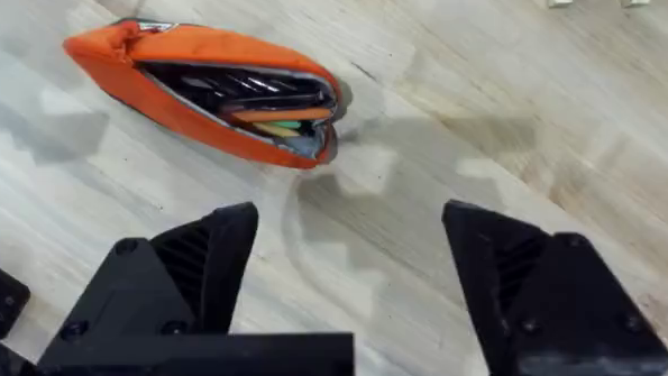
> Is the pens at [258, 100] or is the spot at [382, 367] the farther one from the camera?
That's the spot at [382, 367].
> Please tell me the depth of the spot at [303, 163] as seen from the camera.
Approximately 34 centimeters.
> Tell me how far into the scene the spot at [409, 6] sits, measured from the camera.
Close to 38 centimeters.
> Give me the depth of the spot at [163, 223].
Close to 42 centimeters.
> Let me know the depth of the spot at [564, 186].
The depth is 39 centimeters.
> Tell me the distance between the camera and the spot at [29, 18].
Approximately 40 centimeters.
